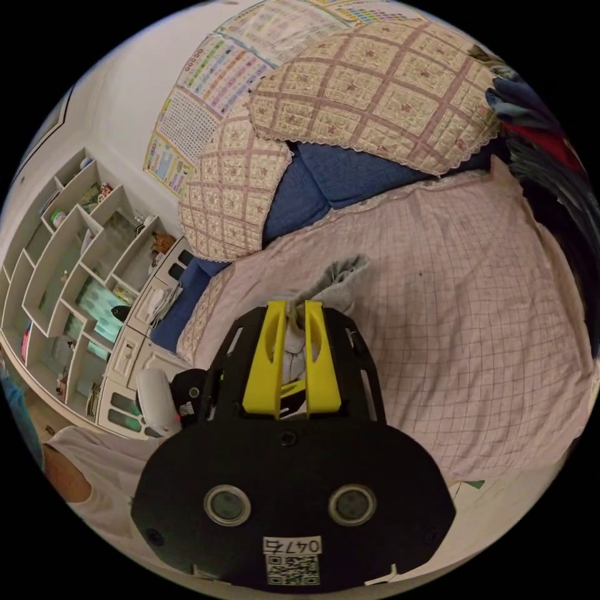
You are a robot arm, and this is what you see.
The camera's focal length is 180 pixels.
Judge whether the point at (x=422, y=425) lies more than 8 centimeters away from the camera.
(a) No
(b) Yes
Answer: (b) Yes
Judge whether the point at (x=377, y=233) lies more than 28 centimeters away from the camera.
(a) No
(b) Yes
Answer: (b) Yes
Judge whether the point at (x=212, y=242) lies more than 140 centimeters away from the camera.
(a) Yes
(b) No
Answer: (b) No
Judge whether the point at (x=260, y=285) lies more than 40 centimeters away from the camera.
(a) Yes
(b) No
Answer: (a) Yes
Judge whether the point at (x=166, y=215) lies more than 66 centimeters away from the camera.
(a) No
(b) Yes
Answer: (b) Yes
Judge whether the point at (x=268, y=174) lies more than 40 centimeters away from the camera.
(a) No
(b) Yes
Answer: (b) Yes
